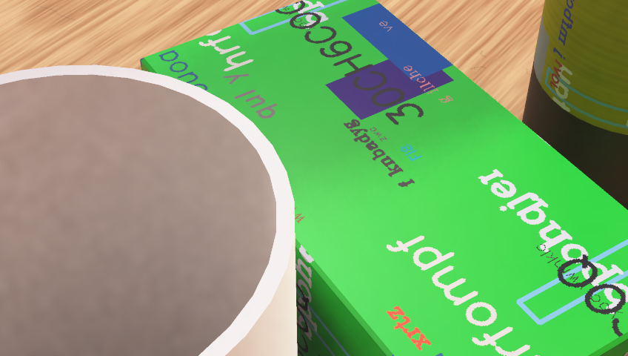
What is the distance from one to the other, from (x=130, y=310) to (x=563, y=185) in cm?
10.6

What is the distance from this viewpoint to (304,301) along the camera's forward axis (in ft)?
0.691

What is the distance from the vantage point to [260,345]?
153mm

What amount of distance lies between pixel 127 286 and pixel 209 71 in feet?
0.181

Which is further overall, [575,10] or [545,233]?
[575,10]

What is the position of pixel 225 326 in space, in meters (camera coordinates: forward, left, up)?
(0.231, 0.021, -0.035)

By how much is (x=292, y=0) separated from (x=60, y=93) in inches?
8.58

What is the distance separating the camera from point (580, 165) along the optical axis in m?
0.296

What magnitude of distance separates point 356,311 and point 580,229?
0.051m

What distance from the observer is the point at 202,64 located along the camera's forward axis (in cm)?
24.4

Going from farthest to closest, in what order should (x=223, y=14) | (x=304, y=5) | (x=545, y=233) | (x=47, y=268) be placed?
(x=223, y=14) → (x=304, y=5) → (x=47, y=268) → (x=545, y=233)

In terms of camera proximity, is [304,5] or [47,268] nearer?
[47,268]

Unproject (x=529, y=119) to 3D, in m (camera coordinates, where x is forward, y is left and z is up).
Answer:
(0.312, -0.067, 0.018)

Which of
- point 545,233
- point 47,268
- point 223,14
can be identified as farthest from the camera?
point 223,14

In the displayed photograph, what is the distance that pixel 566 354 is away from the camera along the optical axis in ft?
0.598

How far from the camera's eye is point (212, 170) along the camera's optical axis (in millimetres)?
196

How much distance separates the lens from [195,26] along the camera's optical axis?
388 mm

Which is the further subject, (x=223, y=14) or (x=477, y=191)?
(x=223, y=14)

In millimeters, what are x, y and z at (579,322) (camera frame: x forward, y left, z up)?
(187, -50, -27)

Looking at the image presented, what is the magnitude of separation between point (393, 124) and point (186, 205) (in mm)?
52

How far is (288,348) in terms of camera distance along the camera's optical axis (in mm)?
170

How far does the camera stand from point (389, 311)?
18.9cm

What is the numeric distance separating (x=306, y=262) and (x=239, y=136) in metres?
0.034
